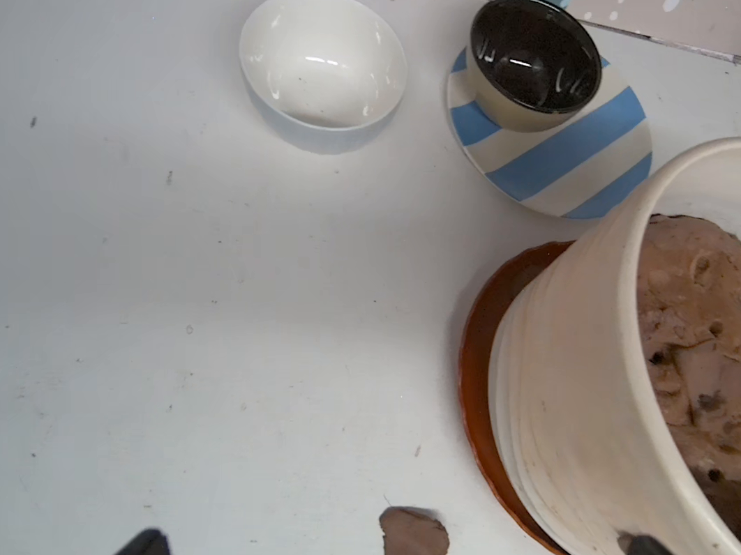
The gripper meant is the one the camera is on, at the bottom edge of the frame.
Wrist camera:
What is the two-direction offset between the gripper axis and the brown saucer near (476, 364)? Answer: To line the gripper up with the brown saucer near (476, 364) in its own frame, it should move 5 cm to the right and 10 cm down.
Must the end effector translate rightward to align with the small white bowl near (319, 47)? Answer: No.
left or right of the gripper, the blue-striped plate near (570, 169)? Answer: Easy: right.
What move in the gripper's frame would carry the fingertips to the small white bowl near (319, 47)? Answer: Move 6 cm to the left, 8 cm up and 35 cm forward.
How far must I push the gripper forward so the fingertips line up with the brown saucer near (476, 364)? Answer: About 20 cm along the axis.
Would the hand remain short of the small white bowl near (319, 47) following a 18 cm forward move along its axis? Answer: Yes.
